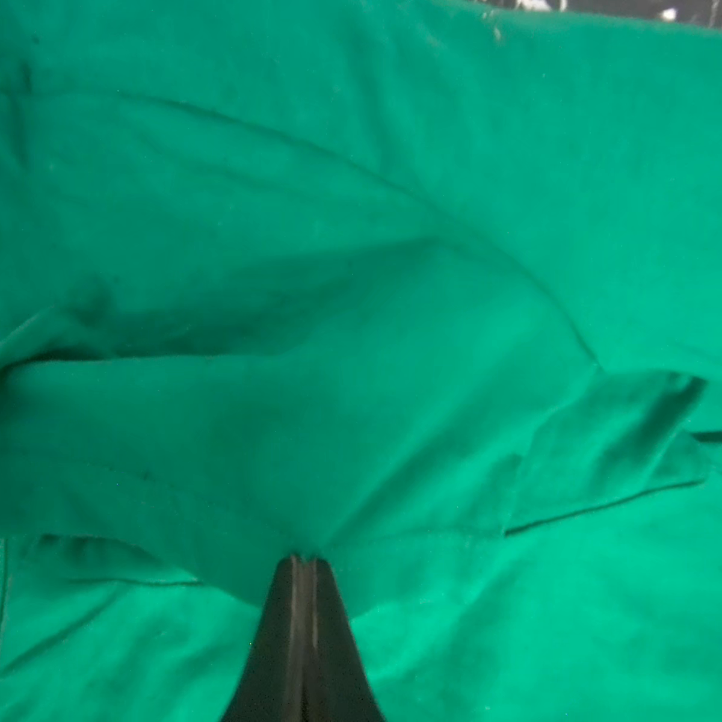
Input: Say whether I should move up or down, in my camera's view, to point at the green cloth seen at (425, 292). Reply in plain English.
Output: It's up.
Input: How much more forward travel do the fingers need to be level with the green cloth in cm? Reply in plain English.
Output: It's 4.7 cm.
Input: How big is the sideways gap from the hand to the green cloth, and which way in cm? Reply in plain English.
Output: It comes to 3.3 cm right.
